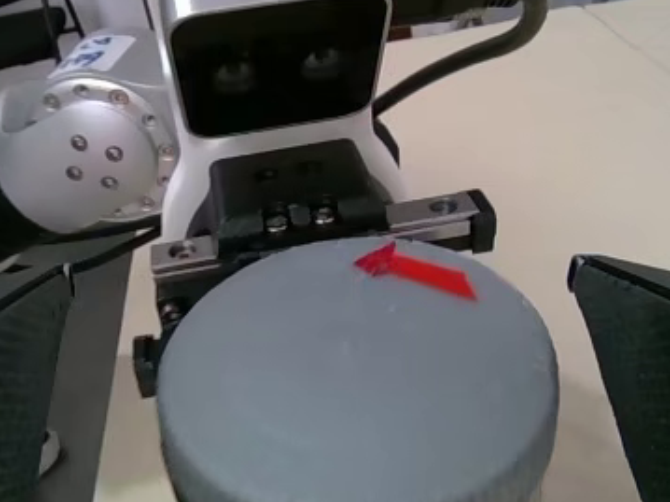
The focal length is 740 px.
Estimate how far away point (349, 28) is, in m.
0.137
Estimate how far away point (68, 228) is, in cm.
26.6
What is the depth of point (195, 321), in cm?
10.2
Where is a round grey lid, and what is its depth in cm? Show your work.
Position in the image: (359, 422)
Edge pixels: (162, 422), (556, 386)
Size in pixels = √((556 - 162)² + (422 - 386)²) = 396 px
Real size ≈ 4.6 cm
Distance = focal length × real size / size in pixels = 740 × 4.6 / 396 = 8.6 cm
